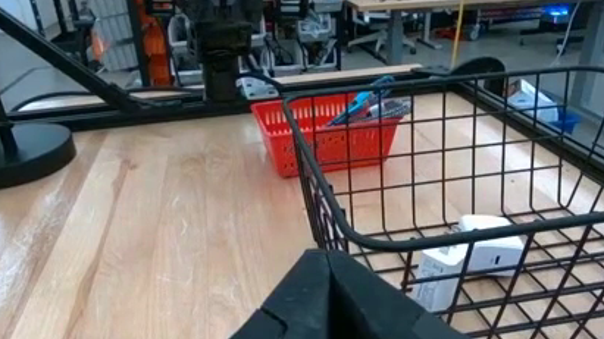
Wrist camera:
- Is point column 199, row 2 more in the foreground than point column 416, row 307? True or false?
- false
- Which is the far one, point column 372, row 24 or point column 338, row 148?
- That's point column 372, row 24.
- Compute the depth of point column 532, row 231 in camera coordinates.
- About 20.9cm from the camera.
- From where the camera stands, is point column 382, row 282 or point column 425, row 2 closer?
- Pretty sure it's point column 382, row 282.
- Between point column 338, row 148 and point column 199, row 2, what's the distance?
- Somewhere around 21.7cm.
